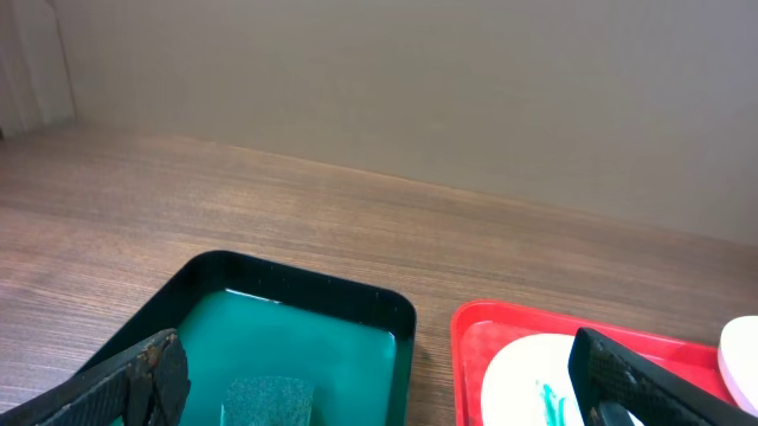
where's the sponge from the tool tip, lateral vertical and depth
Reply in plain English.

The move is 6.7 centimetres left, 12.7 centimetres down and 8.3 centimetres forward.

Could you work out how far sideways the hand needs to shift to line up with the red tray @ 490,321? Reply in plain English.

For the red tray: 10.3 centimetres right.

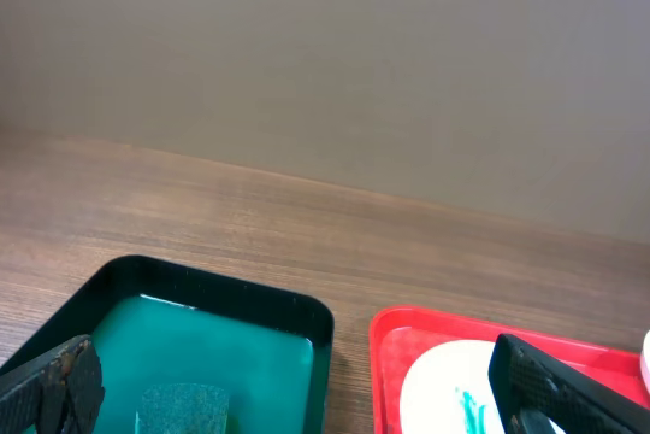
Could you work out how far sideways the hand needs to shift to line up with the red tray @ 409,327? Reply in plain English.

For the red tray: 10.3 centimetres right.

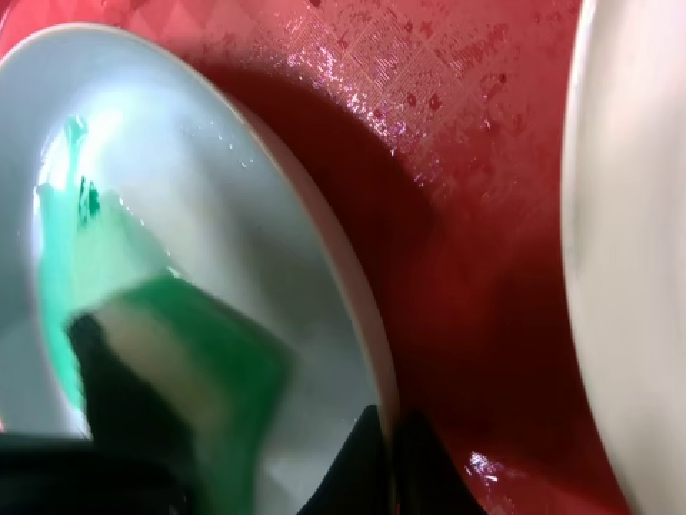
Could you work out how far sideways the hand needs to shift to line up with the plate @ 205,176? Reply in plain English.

For the plate @ 205,176: 4.7 centimetres left.

